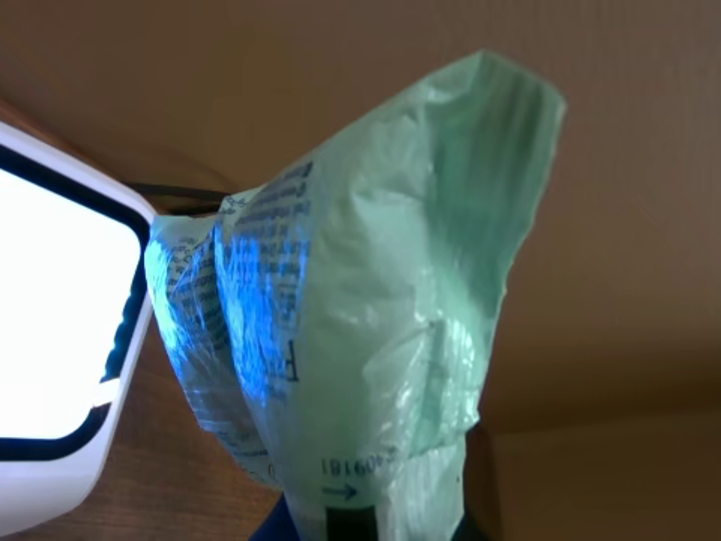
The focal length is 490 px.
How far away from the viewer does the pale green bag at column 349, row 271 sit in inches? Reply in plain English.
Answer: Close to 2.3 inches.
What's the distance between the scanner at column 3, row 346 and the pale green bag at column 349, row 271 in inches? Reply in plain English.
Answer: ~5.3 inches
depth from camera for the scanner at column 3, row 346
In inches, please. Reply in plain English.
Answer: I'd say 5.6 inches.
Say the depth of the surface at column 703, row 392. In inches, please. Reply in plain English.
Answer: Depth: 23.8 inches.
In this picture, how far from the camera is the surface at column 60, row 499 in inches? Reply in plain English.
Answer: Somewhere near 6.3 inches.
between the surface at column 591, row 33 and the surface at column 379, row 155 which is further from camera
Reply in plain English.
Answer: The surface at column 591, row 33 is further away.
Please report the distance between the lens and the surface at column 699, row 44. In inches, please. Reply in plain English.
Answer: Approximately 8.1 inches.
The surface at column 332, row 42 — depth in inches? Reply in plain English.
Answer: Approximately 8.3 inches.
